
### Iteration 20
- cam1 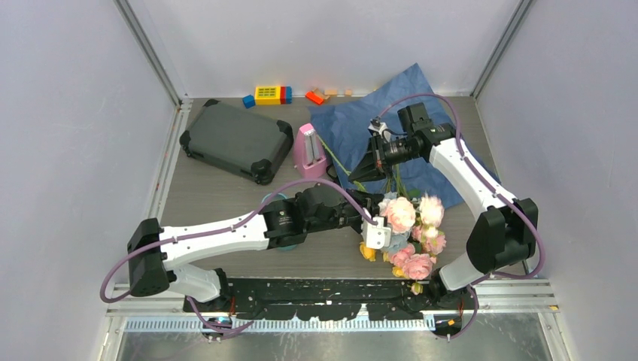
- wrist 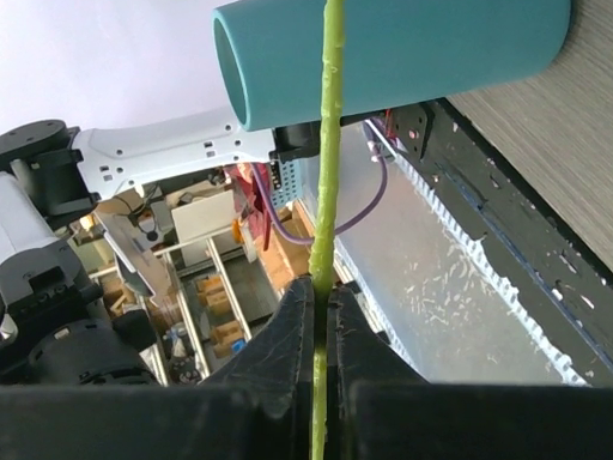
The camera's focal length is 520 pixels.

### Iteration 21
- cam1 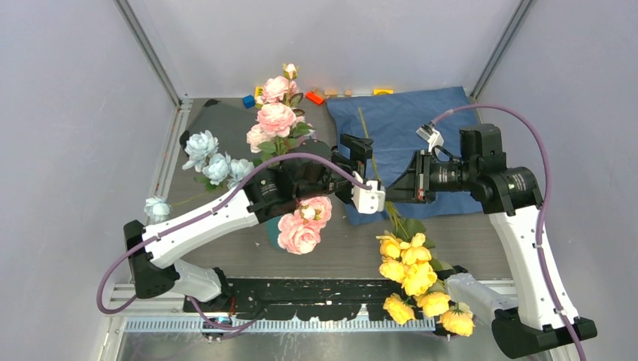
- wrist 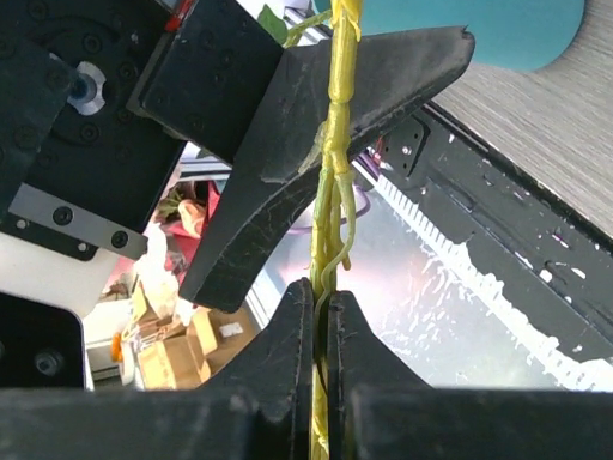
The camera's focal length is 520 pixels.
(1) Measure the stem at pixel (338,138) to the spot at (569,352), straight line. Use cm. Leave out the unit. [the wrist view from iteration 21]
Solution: 42.4
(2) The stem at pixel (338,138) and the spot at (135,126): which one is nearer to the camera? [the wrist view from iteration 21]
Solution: stem at pixel (338,138)
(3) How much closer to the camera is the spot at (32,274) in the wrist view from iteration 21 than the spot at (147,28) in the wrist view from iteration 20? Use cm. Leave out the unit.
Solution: 59.7
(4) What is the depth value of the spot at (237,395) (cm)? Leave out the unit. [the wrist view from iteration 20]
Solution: 3.8
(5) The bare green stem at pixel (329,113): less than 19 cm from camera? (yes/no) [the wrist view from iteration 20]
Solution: yes
